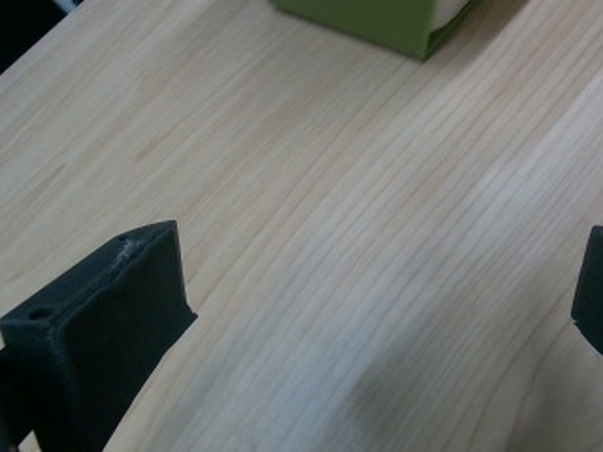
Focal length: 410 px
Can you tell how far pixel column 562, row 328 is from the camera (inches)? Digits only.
4.3
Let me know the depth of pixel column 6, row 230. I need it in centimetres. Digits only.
26.1
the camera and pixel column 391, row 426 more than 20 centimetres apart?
No.
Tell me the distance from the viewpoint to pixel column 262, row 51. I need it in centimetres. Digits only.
23.3
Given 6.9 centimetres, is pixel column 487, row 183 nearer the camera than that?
No.
